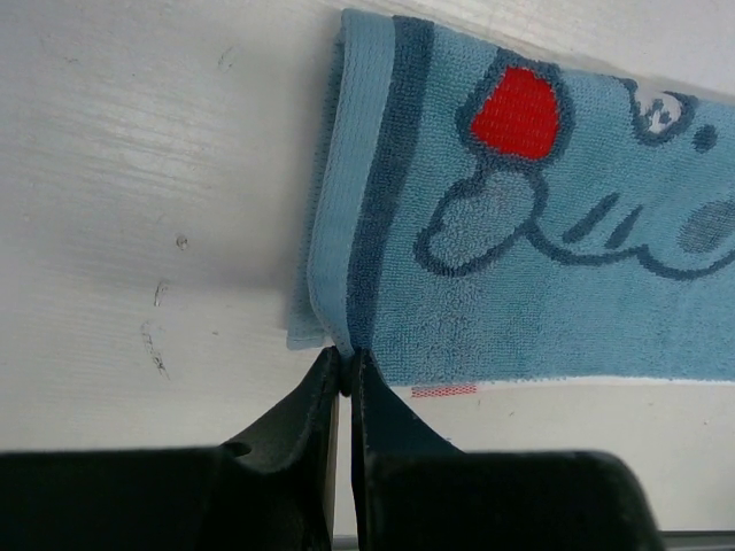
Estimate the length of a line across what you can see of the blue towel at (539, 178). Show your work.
True span ≈ 12.3 cm
Edge pixels: (507, 379), (558, 66)
Span in pixels = √((558 − 507)² + (379 − 66)²) = 317 px
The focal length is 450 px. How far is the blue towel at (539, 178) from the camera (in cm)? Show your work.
Distance = focal length × true span / span in pixels = 450 × 12.3 / 317 = 17.5 cm
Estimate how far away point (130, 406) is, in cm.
18.4
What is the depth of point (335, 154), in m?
0.139
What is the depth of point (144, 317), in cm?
16.6
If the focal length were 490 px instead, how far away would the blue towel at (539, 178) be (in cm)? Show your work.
Distance = focal length × true span / span in pixels = 490 × 12.3 / 317 = 19.0 cm
